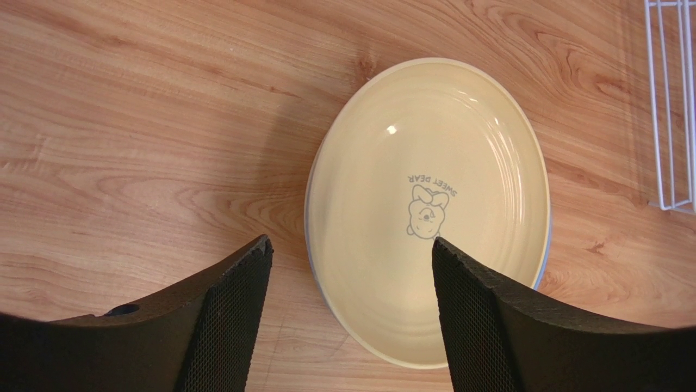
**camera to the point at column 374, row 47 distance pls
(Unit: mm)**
About 261 mm.

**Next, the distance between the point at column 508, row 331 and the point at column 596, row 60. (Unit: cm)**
My estimate is 36.7 cm.

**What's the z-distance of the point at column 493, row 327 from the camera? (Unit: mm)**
83 mm from the camera.

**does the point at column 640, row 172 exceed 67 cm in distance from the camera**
no

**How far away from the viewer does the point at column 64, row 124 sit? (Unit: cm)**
Somewhere near 20.0 cm.

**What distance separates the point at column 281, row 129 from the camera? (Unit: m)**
0.240 m or so.

